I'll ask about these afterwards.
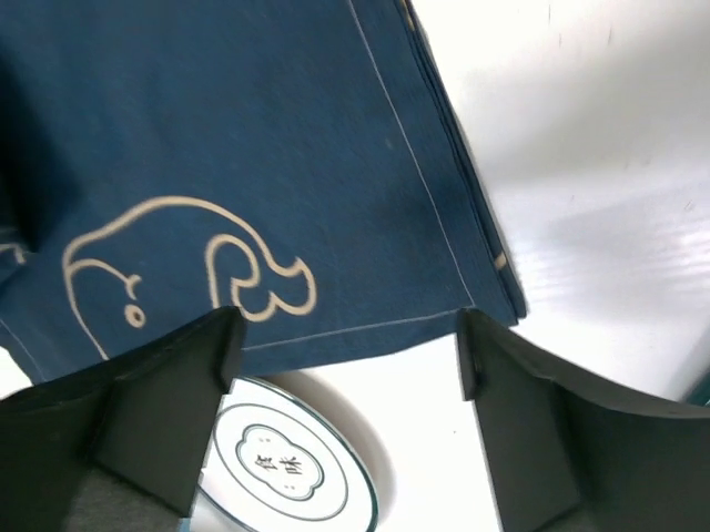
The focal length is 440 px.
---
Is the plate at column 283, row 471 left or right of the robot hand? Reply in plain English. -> Going by the photo, left.
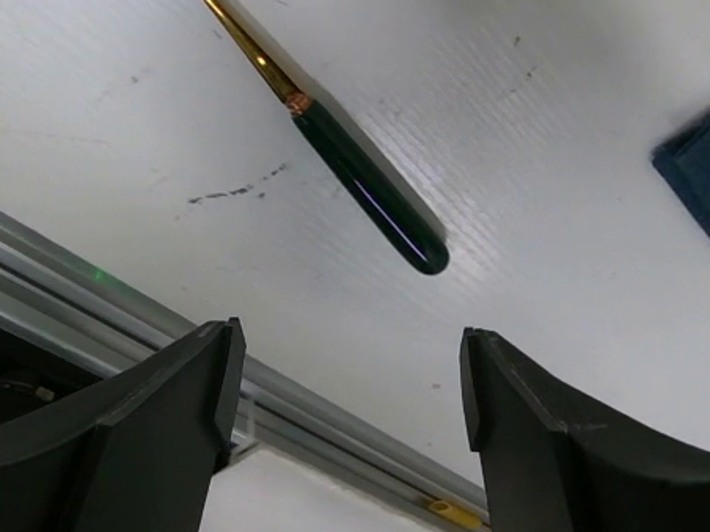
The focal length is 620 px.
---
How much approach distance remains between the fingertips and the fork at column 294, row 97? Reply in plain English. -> Looks like 7.7 cm.
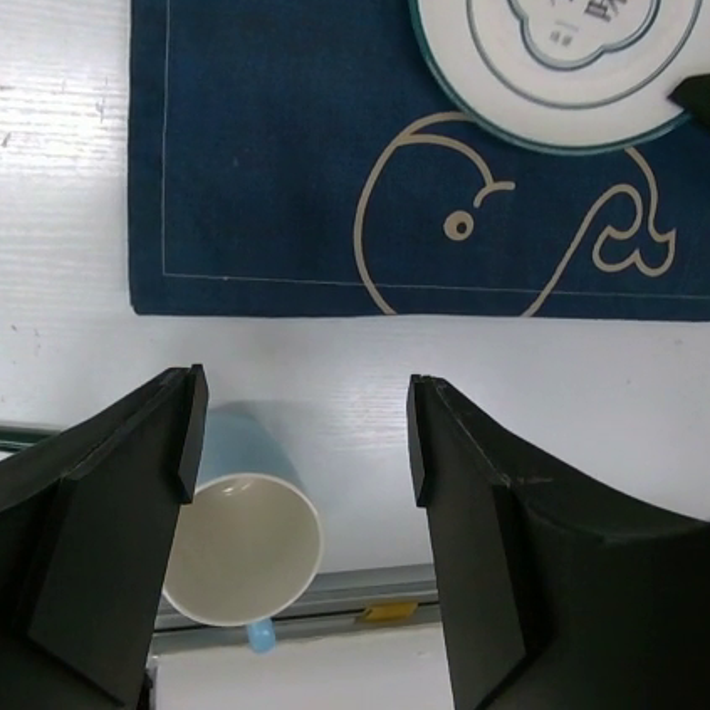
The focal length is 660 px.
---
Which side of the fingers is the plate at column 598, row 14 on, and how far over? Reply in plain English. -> Maybe 14.9 cm to the right.
